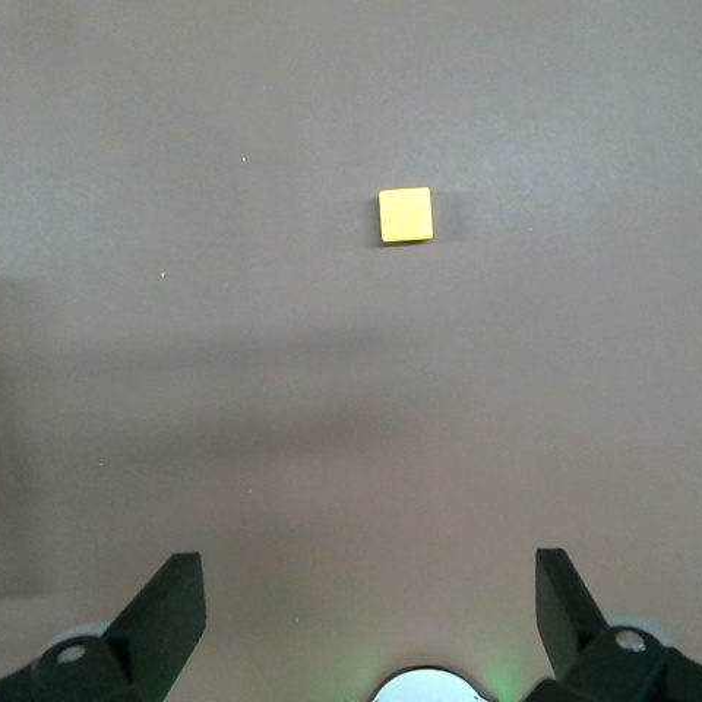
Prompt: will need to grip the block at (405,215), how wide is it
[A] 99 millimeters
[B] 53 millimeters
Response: [B]

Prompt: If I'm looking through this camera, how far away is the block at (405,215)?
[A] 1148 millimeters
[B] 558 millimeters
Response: [B]

